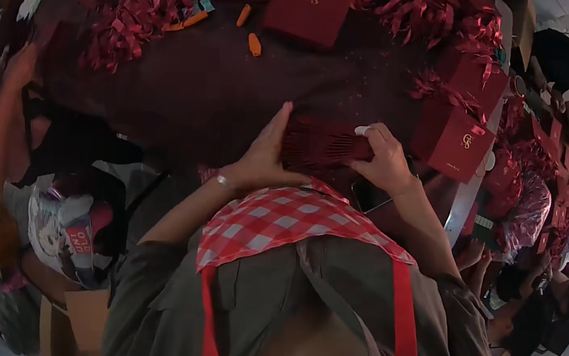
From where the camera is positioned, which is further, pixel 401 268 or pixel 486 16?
pixel 486 16

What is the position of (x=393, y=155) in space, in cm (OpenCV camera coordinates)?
(17.4, -3.8, 36.5)

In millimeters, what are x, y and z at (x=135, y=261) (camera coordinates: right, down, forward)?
(-194, 103, 263)

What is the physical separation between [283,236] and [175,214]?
22.9cm

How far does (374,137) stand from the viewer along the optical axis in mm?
370

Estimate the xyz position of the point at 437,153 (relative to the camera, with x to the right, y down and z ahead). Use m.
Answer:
(0.323, -0.056, 0.450)

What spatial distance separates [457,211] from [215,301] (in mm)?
673

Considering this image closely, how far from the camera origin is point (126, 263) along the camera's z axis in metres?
0.262

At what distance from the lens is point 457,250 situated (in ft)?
2.826

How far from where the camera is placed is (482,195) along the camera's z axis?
774 millimetres

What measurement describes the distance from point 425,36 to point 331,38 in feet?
0.880

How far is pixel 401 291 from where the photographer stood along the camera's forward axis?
0.176 metres

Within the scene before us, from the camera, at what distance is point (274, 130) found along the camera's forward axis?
0.399m

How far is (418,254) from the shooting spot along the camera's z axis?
0.342 meters

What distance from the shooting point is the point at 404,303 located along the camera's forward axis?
167mm

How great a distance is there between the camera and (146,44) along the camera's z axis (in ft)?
1.502

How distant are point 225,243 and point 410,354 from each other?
0.585ft

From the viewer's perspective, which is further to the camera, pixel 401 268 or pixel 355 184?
pixel 355 184

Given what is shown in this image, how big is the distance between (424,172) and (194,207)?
517 millimetres

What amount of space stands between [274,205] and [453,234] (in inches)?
23.90
